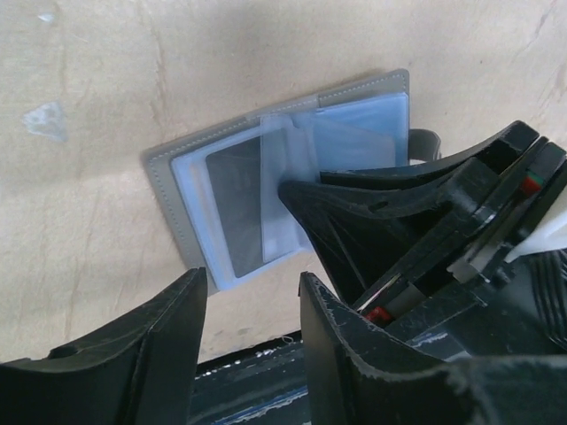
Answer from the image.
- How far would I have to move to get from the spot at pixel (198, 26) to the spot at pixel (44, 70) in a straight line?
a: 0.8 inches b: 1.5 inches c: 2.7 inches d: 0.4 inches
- c
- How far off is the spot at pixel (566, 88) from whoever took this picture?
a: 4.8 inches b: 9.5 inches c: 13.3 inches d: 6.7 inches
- c
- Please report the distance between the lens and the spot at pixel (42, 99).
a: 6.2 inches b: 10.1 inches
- a
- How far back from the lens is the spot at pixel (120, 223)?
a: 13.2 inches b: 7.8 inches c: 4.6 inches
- b
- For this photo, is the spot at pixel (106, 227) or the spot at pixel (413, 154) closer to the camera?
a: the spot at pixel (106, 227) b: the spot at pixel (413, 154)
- a
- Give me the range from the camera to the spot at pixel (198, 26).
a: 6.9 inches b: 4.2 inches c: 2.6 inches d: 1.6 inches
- a
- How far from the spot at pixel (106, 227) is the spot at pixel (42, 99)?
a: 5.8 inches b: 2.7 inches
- b
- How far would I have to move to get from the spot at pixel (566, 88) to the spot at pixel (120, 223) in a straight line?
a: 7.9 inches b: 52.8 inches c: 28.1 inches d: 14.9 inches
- d
